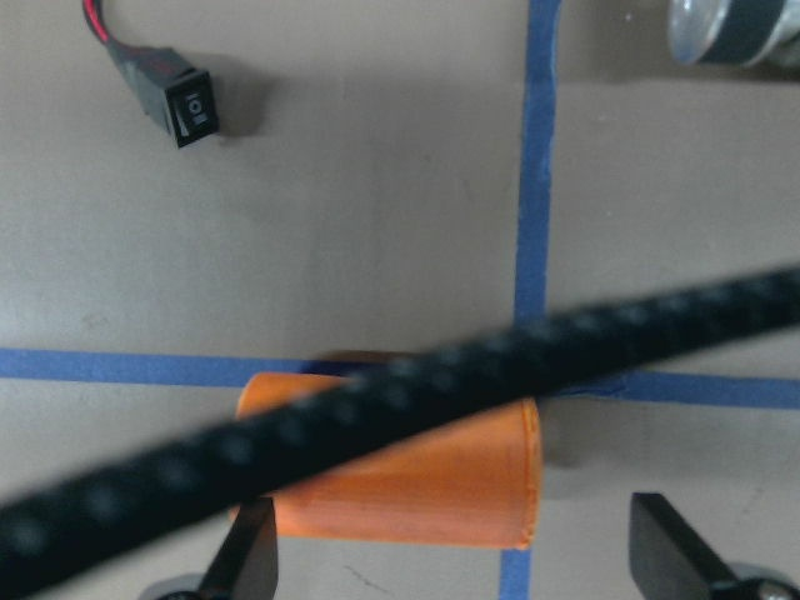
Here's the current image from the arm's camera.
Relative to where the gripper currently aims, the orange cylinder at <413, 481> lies 1.0 cm to the left and 1.0 cm up.
